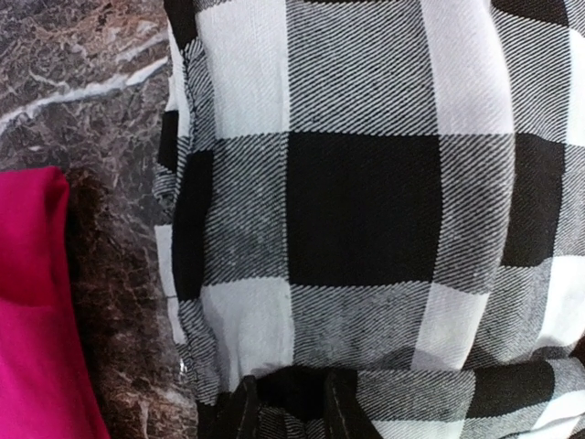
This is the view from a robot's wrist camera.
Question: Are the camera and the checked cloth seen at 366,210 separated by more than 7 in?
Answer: No.

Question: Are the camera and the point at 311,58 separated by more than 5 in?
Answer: No.

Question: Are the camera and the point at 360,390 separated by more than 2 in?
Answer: Yes.

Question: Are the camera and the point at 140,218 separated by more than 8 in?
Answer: No.

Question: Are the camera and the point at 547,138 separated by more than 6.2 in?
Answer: No.

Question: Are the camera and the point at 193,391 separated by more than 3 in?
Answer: Yes.

